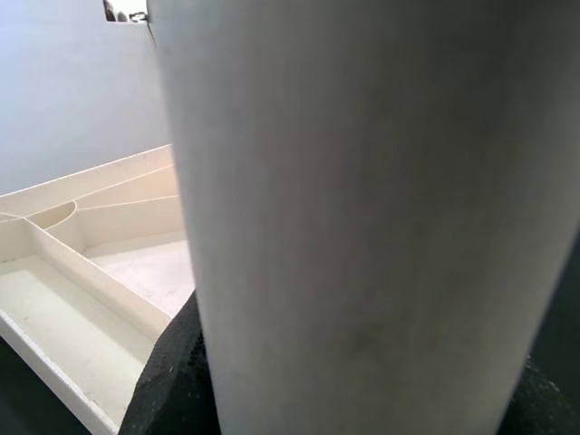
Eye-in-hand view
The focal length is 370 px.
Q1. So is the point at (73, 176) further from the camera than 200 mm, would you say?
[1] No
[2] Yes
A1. 2

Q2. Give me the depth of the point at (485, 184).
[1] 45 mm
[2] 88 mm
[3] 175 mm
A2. 1

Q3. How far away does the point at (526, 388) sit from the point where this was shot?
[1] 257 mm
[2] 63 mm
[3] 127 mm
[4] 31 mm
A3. 2

